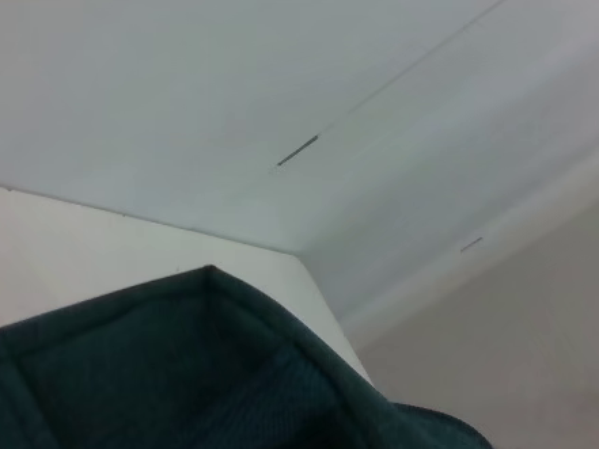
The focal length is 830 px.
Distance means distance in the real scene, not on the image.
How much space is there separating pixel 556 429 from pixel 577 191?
1.397ft

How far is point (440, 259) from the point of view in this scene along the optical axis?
4.130ft

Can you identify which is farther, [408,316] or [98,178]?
[408,316]

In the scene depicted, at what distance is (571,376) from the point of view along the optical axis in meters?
1.44

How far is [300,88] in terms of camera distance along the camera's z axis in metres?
0.59

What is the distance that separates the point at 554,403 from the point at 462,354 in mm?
166

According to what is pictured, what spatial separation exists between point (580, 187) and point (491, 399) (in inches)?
16.78

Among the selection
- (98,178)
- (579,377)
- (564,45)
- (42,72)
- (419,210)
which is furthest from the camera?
(579,377)

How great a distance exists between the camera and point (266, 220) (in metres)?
0.80

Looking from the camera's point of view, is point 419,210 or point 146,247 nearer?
point 146,247

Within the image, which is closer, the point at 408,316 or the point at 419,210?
the point at 419,210

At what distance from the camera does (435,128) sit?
2.568ft

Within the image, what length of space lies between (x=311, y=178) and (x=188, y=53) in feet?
0.94

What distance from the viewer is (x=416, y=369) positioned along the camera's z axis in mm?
1523

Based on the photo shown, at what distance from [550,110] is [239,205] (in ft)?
1.21

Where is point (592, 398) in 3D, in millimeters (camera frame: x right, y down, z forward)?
(484, 287, 1434)

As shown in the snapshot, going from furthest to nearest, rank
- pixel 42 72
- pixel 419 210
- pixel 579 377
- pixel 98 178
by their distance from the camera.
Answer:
pixel 579 377 → pixel 419 210 → pixel 98 178 → pixel 42 72

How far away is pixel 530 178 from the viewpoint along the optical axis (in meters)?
1.09

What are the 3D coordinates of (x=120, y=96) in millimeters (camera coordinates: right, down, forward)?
(-108, -77, 493)

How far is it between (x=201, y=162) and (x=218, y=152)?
0.01 meters

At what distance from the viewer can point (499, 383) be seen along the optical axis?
1479mm

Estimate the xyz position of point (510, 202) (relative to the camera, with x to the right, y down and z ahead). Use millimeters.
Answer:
(287, -31, 1159)

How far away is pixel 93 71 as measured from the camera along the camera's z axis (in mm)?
459
